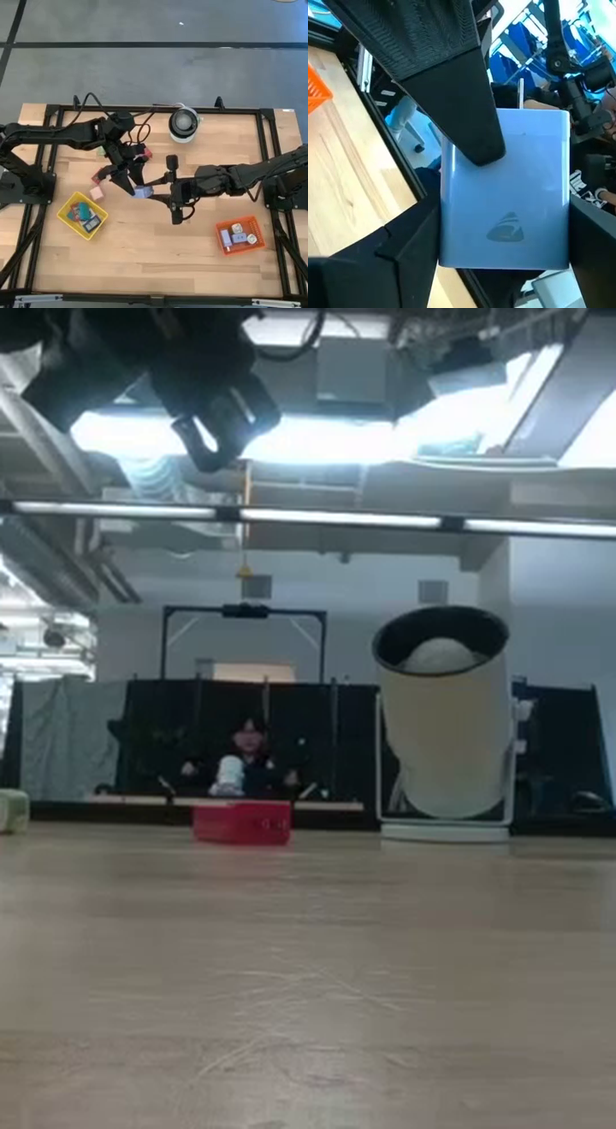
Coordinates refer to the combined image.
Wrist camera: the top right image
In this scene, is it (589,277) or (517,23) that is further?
(517,23)

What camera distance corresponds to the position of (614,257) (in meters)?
0.067

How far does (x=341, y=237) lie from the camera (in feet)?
1.153

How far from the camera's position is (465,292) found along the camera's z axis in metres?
0.434

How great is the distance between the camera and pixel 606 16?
370.6cm

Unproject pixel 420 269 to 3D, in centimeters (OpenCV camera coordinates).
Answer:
(-1.1, 3.2, 7.7)

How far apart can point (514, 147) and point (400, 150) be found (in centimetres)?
46.7

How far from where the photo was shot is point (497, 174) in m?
0.095

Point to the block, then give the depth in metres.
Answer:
(504, 196), 0.093 metres

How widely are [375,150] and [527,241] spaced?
44.5 centimetres

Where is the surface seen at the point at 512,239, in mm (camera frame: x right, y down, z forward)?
(17, 29, 91)

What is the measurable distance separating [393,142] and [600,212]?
495 mm

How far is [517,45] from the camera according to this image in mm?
3579

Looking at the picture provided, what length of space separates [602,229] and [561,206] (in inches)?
0.77

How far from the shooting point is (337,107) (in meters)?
0.503

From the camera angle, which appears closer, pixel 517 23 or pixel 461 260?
pixel 461 260

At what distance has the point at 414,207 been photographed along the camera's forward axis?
0.091 m

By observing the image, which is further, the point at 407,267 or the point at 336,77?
the point at 336,77
